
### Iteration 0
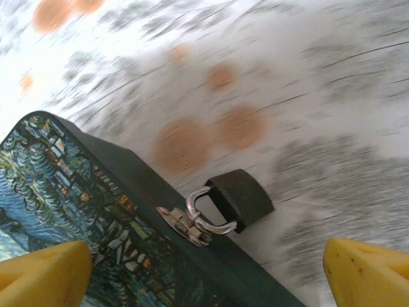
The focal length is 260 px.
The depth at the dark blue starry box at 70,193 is 103 mm.
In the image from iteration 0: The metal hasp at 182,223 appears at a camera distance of 109 mm.

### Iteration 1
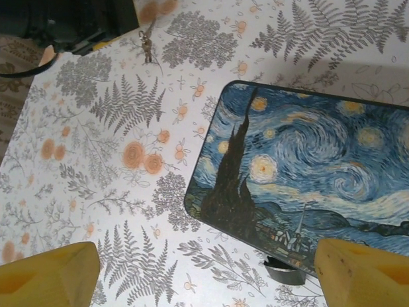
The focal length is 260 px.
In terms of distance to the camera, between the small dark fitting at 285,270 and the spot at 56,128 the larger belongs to the spot at 56,128.

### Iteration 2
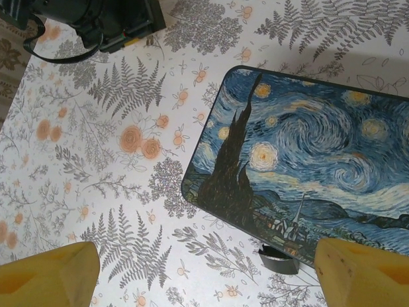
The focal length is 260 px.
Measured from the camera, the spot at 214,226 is 289 mm away.
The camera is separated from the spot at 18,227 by 449 mm.

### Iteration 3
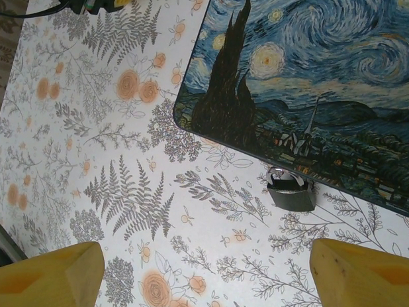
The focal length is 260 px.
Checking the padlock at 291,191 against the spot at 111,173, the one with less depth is the padlock at 291,191.
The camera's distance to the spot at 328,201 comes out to 205 mm.

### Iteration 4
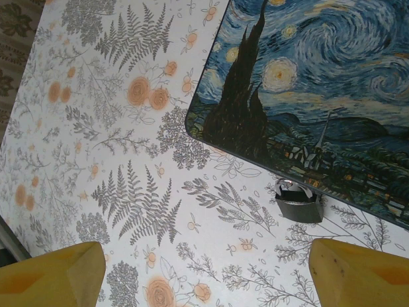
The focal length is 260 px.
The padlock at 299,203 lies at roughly 195 mm from the camera.
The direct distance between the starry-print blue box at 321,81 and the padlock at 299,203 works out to 91 mm.
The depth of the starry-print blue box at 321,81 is 153 mm.
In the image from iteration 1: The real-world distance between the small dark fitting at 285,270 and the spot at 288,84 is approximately 191 mm.
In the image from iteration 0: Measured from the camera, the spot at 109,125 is 193 mm away.
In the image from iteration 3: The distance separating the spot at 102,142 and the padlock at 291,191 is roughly 264 mm.
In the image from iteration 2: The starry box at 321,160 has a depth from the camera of 183 mm.
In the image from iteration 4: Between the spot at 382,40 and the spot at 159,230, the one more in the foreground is the spot at 382,40.
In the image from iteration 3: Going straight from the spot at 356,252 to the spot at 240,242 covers 171 mm.
